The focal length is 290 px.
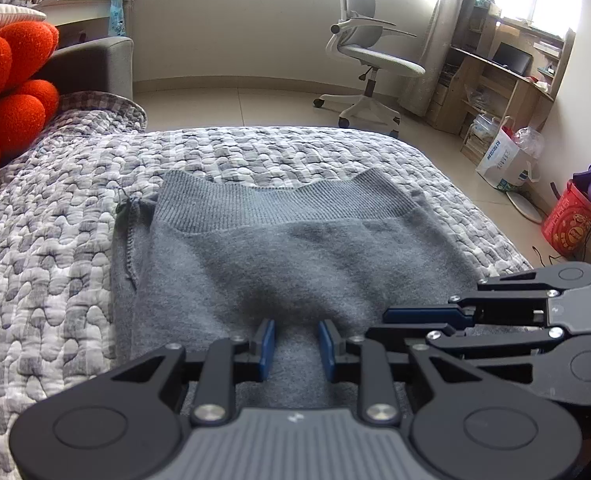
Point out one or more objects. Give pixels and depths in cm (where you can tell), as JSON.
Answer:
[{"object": "office chair", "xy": [370, 60], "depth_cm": 135.4}, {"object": "grey knit garment", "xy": [299, 248], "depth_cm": 19.7}, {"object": "quilted bedspread", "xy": [63, 217], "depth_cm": 20.6}, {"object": "white bag", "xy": [500, 158], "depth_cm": 137.6}, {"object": "red bucket", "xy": [566, 225]}]

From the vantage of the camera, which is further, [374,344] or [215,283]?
[215,283]

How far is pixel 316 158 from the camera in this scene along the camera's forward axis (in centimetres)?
34.3

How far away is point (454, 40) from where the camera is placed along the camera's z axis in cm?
167.9

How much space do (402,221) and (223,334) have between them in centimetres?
17.8

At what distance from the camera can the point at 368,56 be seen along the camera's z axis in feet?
4.404

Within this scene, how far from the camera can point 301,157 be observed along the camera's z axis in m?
0.342

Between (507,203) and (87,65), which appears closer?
(87,65)

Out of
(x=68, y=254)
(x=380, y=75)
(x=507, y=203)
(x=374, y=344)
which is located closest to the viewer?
(x=374, y=344)

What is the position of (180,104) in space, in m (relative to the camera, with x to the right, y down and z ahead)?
(-0.689, -0.830, 1.555)

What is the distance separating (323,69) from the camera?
1943 mm

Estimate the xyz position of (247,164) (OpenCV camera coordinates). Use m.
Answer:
(-0.053, -0.083, 0.313)

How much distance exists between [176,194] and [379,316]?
172 millimetres

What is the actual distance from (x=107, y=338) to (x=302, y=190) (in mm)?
203

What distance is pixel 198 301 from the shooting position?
0.524 feet

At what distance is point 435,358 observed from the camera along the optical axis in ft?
0.276

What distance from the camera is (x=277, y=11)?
1567mm

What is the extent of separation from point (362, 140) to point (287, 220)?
10.16 inches
